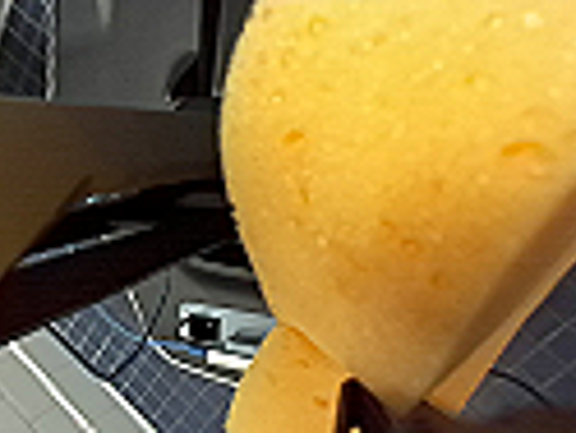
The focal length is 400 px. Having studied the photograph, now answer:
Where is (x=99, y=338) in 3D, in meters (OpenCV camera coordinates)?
(-0.476, 0.309, 1.022)

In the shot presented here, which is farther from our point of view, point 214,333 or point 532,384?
point 532,384

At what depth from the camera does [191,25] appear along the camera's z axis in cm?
44.5

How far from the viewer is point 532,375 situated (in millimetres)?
676

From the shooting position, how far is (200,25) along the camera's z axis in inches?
17.44

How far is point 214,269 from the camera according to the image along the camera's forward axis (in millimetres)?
420

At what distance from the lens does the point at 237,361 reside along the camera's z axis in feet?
1.373

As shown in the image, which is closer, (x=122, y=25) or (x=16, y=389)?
(x=122, y=25)

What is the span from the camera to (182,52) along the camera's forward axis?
1.475 feet

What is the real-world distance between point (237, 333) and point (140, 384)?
2.274 ft

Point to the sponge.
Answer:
(407, 172)

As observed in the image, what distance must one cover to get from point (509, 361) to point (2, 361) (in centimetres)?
109.5

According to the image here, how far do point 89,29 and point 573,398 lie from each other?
0.913 meters

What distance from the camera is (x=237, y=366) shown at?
0.426 metres

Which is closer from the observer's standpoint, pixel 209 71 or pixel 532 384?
pixel 209 71

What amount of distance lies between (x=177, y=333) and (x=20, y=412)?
2.308 feet

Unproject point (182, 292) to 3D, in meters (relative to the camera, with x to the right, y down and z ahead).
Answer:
(-0.122, 0.088, 0.466)

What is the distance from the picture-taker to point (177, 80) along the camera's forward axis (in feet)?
1.430
